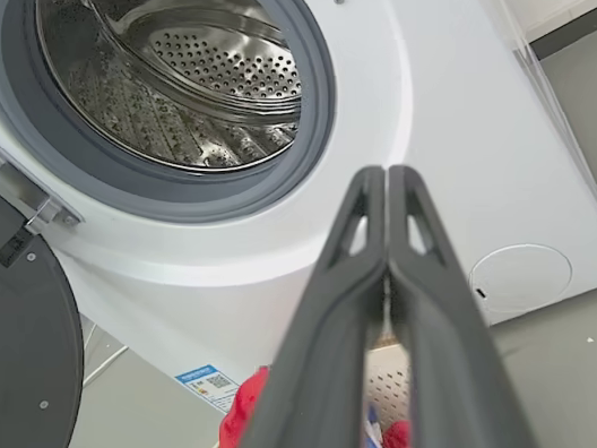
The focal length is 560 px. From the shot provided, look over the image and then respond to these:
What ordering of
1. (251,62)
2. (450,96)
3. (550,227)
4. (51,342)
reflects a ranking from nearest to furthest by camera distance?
1. (450,96)
2. (550,227)
3. (51,342)
4. (251,62)

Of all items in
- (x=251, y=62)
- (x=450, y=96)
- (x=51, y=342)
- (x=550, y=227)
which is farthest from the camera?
(x=251, y=62)

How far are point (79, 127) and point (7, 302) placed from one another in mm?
195

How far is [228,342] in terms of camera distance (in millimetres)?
758

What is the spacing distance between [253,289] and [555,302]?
1.200ft

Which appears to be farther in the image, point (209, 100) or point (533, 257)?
point (209, 100)

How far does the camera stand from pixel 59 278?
65.2 centimetres

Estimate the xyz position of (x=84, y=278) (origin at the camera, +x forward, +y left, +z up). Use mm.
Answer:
(714, 251, -62)

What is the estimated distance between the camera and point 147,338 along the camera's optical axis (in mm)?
778

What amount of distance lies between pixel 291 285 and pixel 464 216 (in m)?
0.21

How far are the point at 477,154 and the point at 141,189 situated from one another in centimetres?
37.1

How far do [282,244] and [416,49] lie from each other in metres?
0.29

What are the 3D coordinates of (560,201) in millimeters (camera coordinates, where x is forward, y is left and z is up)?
(529, -258, 20)

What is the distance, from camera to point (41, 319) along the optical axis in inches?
25.05

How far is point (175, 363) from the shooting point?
809mm

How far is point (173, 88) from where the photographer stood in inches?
37.59

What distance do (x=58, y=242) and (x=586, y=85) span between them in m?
0.83

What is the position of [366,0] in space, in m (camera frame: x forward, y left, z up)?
(0.439, -0.054, 0.183)

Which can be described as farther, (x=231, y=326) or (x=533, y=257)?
(x=231, y=326)

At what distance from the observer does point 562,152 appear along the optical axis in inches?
19.17

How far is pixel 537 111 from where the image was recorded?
464 millimetres

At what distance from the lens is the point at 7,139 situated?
61.2 cm
